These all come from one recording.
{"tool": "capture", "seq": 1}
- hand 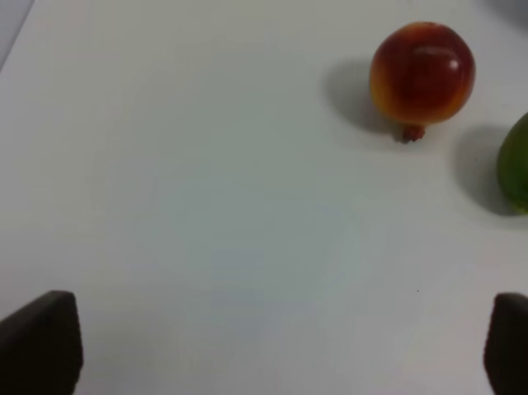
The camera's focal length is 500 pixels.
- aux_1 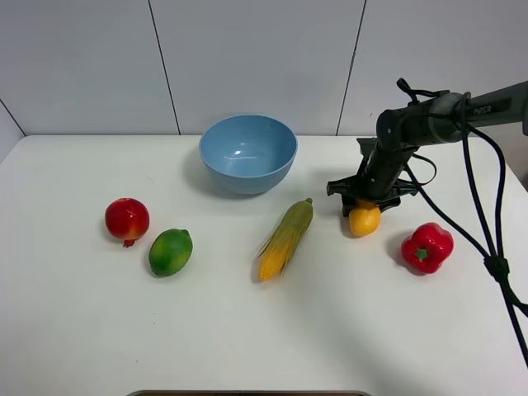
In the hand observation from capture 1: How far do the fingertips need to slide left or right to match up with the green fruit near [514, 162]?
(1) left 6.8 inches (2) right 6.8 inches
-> 2
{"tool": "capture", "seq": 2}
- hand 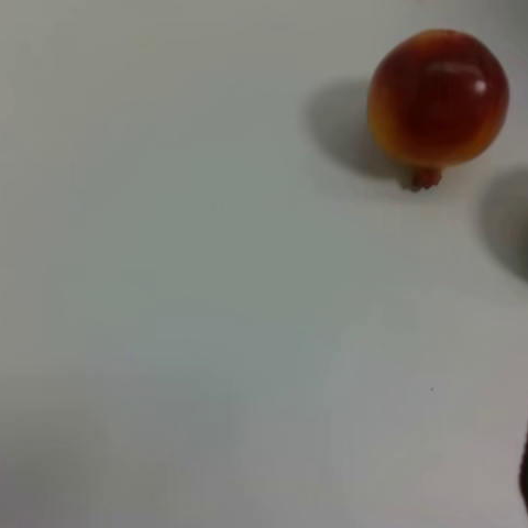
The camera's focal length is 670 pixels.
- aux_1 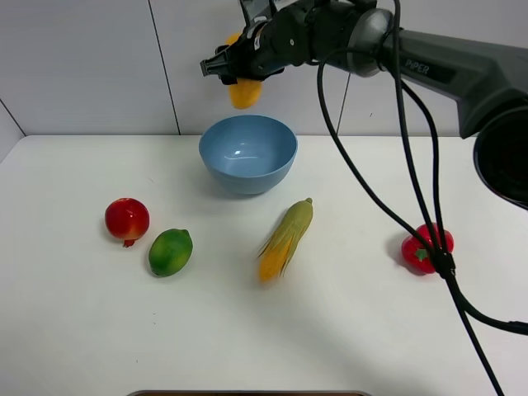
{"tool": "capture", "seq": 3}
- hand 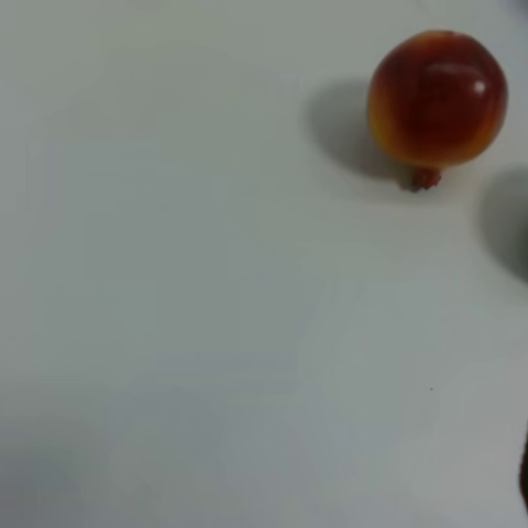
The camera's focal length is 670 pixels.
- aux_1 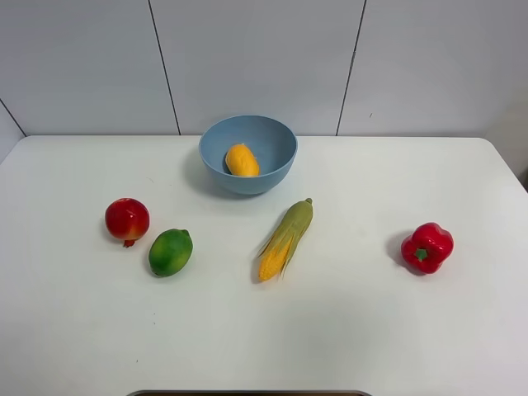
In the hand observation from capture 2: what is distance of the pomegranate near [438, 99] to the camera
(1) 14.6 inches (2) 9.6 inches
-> 1
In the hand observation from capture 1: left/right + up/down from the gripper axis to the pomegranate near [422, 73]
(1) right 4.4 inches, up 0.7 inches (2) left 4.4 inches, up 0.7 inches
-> 1
